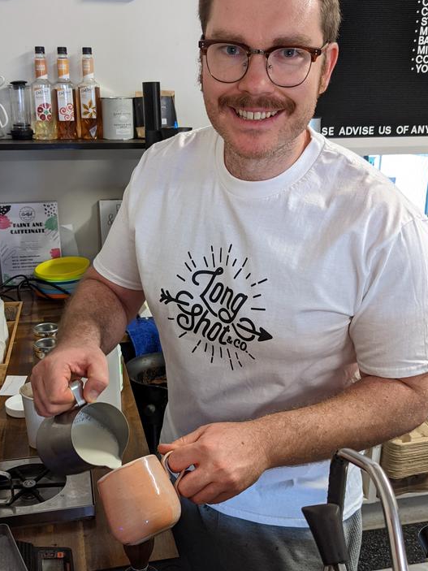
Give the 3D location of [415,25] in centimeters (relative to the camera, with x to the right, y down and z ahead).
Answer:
(78, -101, 230)

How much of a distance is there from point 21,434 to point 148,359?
68cm

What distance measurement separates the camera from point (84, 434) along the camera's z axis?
106 centimetres

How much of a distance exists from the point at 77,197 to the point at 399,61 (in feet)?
4.49

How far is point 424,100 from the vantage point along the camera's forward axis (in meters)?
2.42

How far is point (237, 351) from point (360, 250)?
0.32 metres

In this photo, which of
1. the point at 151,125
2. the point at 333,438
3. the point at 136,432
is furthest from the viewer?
the point at 151,125

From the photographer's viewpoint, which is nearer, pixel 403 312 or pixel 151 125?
pixel 403 312

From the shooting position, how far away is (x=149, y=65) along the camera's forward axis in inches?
85.8

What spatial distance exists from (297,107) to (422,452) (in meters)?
1.68

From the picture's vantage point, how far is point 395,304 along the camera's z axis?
1075 millimetres

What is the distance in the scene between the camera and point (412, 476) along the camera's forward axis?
2.40m

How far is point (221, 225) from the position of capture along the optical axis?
1.22 meters

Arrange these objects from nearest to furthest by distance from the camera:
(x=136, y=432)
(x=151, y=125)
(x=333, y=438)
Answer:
1. (x=333, y=438)
2. (x=136, y=432)
3. (x=151, y=125)

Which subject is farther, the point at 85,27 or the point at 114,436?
the point at 85,27

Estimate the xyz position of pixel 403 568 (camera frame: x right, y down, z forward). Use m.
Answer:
(0.15, 0.22, 0.48)

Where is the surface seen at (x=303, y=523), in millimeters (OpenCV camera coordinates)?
(183, 487, 1237)

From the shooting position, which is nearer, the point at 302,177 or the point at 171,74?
the point at 302,177

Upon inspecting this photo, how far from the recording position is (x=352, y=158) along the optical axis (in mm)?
1192

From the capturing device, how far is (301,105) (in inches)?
44.6

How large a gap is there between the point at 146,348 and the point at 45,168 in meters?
0.78

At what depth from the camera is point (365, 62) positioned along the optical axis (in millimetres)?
2308

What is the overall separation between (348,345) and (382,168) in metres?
1.69
